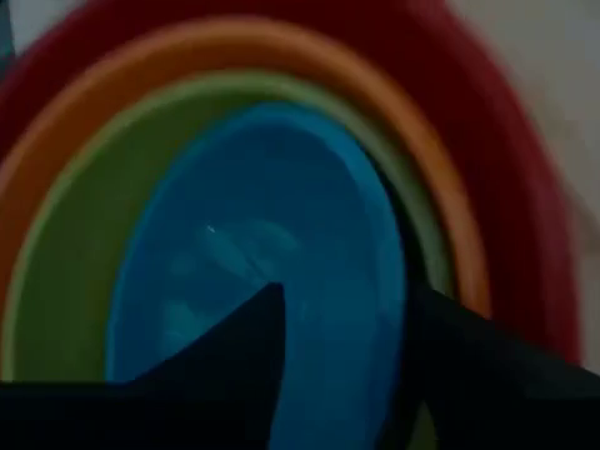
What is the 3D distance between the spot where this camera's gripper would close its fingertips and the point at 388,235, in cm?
2.1

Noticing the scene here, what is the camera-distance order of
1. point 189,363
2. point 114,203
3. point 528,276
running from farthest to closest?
point 114,203 → point 528,276 → point 189,363

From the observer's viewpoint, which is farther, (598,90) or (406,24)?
(598,90)

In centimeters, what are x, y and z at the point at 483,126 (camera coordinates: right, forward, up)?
(5.0, 11.0, 2.7)

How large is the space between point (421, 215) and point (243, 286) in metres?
0.080

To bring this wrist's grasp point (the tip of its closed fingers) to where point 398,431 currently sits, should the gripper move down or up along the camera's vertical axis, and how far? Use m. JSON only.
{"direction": "down", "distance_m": 0.034}

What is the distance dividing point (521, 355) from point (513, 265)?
43 mm

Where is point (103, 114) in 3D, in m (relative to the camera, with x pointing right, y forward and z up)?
(-0.085, 0.176, 0.048)

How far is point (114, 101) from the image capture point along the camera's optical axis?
173 mm

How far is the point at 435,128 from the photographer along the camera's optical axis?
0.397 ft

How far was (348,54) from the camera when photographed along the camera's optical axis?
0.134 meters

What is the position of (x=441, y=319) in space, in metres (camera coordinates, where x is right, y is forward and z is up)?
(0.029, 0.082, -0.019)

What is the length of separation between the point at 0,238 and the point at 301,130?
0.144 meters

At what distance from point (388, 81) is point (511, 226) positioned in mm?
59

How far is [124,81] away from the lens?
169 millimetres

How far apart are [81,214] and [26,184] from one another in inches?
1.09

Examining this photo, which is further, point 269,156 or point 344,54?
point 269,156

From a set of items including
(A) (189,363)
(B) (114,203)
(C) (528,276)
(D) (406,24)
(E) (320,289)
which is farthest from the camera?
(B) (114,203)

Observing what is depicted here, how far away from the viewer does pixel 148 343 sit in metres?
0.164

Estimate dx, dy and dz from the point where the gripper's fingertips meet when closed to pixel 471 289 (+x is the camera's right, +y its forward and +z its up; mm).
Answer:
(31, -6, 3)

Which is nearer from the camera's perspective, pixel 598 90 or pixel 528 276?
pixel 528 276

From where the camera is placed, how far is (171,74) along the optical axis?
16.5 cm

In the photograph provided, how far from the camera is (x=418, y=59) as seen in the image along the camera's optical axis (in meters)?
0.124

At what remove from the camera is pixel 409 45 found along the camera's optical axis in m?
0.125

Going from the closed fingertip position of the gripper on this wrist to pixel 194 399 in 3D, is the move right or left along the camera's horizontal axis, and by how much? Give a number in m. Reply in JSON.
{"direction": "left", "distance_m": 0.024}

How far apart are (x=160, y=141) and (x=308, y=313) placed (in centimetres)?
9.6

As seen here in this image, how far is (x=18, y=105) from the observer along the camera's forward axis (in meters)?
0.196
